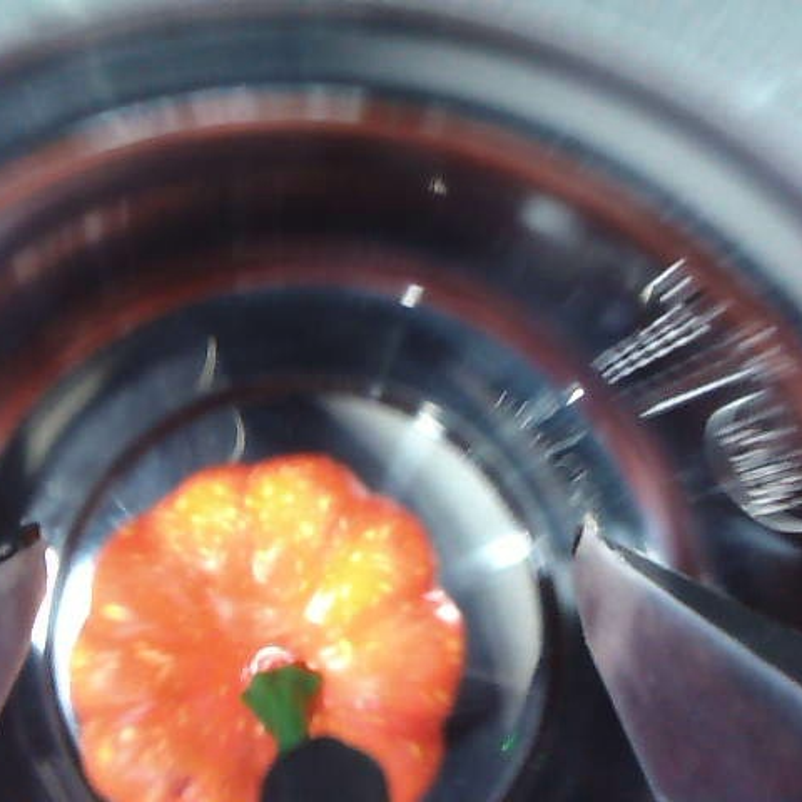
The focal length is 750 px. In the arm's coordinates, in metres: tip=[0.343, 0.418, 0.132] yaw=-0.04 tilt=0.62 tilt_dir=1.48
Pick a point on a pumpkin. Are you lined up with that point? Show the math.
Pumpkin: pixel (268, 629)
Going straight down, the gripper lands at: (310, 546)
Gap right in the picture ≈ -0.006 m
Gap up in the picture ≈ -0.014 m
Picture right, in the arm's axes = (cos(yaw), sin(yaw)) = (cos(-0.04), sin(-0.04)) = (0.999, -0.040)
Picture up, in the arm's axes = (-sin(yaw), cos(yaw)) = (0.040, 0.999)
Move = gap right × picture right + gap up × picture up = -0.006 × (0.999, -0.040) + (-0.014) × (0.040, 0.999) = (-0.007, -0.014) m
Target = tip + move = (0.343, 0.418) + (-0.007, -0.014) = (0.336, 0.404) m
Distance to move = √((-0.007)² + (-0.014)²) = 0.016 m
Lined up (within 0.02 m)? 0.016 < 0.02, so yes
